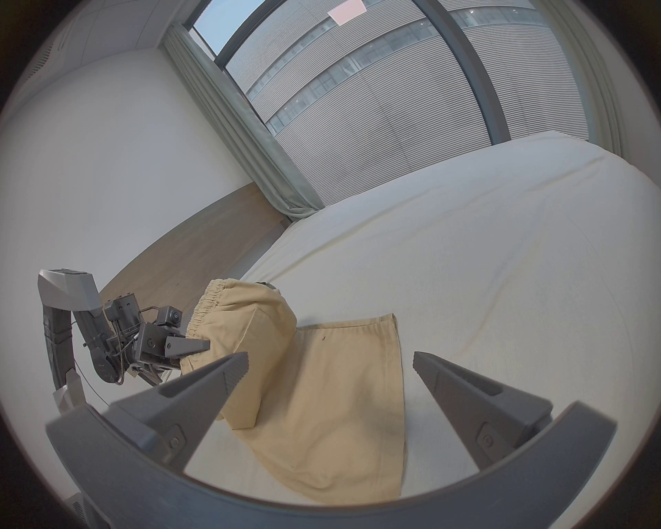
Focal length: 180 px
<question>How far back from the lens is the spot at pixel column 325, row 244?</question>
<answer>approx. 68.4 centimeters</answer>
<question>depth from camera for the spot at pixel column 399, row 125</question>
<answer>approx. 94.4 centimeters</answer>
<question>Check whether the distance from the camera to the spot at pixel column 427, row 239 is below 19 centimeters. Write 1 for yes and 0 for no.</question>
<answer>0</answer>
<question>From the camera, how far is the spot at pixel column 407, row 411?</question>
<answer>approx. 15.9 centimeters</answer>
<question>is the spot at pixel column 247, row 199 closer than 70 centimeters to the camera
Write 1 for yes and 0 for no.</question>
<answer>0</answer>
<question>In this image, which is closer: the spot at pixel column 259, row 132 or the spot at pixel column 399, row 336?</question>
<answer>the spot at pixel column 399, row 336</answer>
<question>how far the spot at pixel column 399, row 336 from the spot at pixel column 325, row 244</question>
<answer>approx. 49.3 centimeters</answer>
